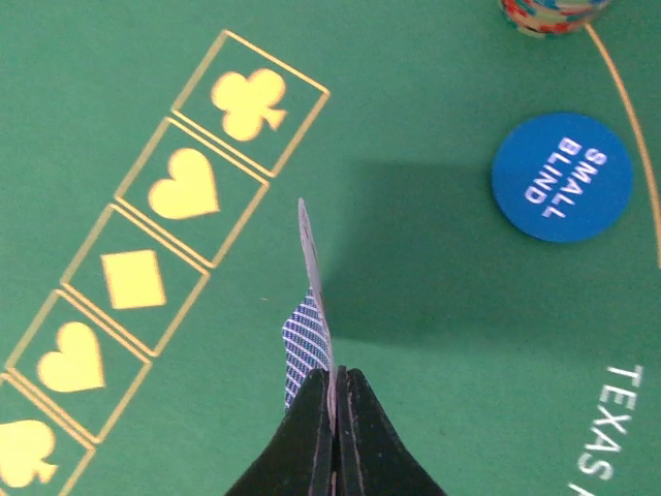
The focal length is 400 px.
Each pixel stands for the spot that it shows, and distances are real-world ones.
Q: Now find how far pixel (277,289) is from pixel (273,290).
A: 0.002 m
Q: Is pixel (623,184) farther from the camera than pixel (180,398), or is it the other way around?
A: pixel (180,398)
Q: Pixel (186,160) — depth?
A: 0.173 m
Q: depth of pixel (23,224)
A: 0.182 m
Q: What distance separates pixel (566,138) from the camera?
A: 0.149 m
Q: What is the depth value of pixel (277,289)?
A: 0.164 m
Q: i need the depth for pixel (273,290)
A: 0.164 m
